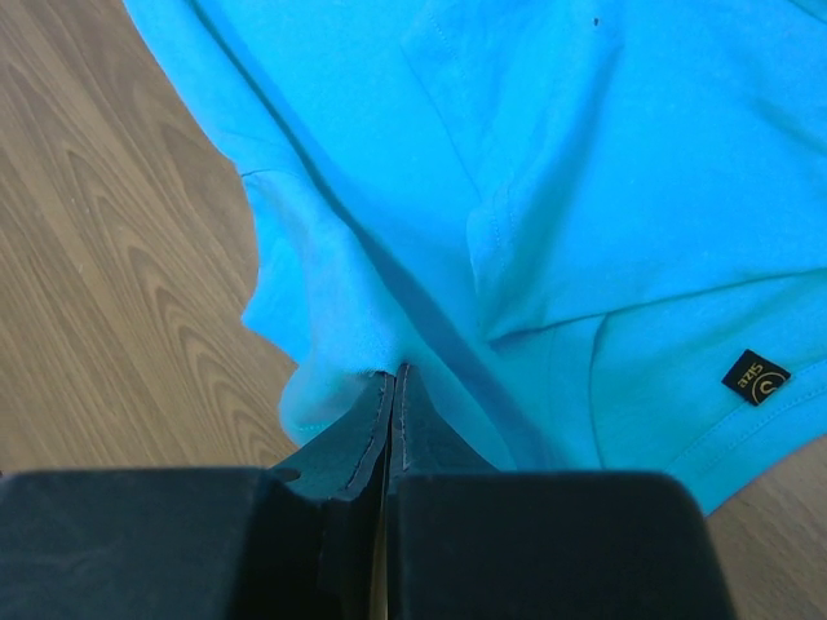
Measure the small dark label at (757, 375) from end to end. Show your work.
Actual size ≈ 1.5 cm
Edges: (743, 396), (768, 361)
Apparent size = √((768 − 743)² + (396 − 361)²) = 43 px
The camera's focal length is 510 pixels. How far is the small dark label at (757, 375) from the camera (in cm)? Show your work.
Depth = focal length × actual size ÷ apparent size = 510 × 1.5 ÷ 43 = 17.8 cm
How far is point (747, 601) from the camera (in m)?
0.187
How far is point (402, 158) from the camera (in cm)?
23.8
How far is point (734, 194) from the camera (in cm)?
18.5
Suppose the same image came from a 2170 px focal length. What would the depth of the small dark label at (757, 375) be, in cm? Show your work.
Depth = focal length × actual size ÷ apparent size = 2170 × 1.5 ÷ 43 = 75.7 cm
